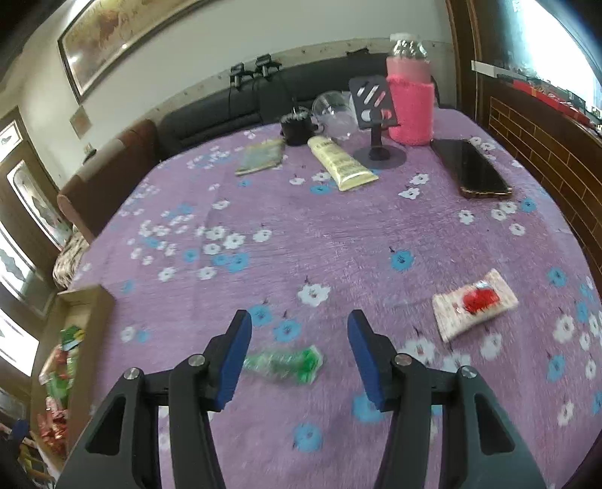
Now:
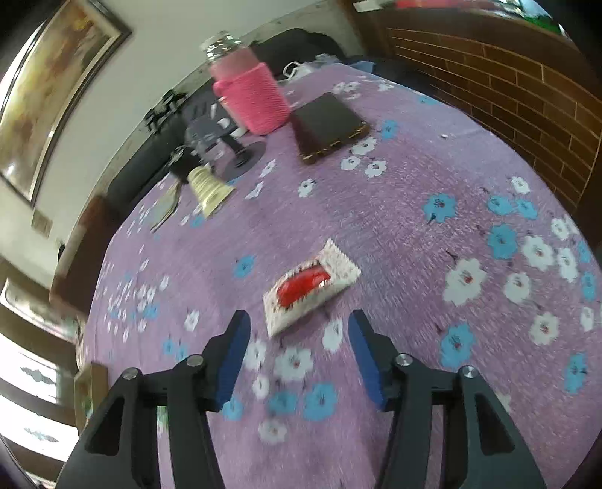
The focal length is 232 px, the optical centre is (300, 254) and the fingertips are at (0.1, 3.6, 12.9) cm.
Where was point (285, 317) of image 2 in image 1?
[467, 322]
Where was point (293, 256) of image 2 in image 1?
[457, 270]
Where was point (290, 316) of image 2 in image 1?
[470, 322]
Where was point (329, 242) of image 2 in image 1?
[494, 271]
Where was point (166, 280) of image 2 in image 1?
[266, 233]
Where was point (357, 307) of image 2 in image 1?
[515, 327]
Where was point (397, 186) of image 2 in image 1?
[531, 250]
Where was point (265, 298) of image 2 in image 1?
[441, 299]
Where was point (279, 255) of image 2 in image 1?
[443, 264]
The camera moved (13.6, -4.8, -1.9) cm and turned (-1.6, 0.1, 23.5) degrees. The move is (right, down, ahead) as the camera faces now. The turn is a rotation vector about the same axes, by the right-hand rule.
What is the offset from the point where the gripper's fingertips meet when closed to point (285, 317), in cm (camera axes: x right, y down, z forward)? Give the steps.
Same point in image 1: (467, 322)
Lens distortion: too large to triangulate
Estimated depth ≈ 14.6 cm
Right of the camera = (x - centre x) * depth / focal length = (285 - 300) * 14.6 / 232 = -0.9 cm
Down from the camera = (y - centre y) * depth / focal length = (317 - 254) * 14.6 / 232 = 4.0 cm
Offset = (right, down, depth) - fingertips = (-0.9, 4.0, 14.6) - (0.1, 3.6, 12.9) = (-1.0, 0.4, 1.7) cm
Would closing now pinch that exact spot? no
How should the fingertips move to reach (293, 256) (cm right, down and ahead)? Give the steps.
Same point in image 1: (457, 270)
Lens distortion: too large to triangulate
Estimated depth ≈ 18.4 cm
Right of the camera = (x - centre x) * depth / focal length = (293 - 300) * 18.4 / 232 = -0.6 cm
Down from the camera = (y - centre y) * depth / focal length = (256 - 254) * 18.4 / 232 = 0.2 cm
Offset = (right, down, depth) - fingertips = (-0.6, 0.2, 18.4) - (0.1, 3.6, 12.9) = (-0.7, -3.4, 5.5) cm
Would closing now pinch that exact spot? no
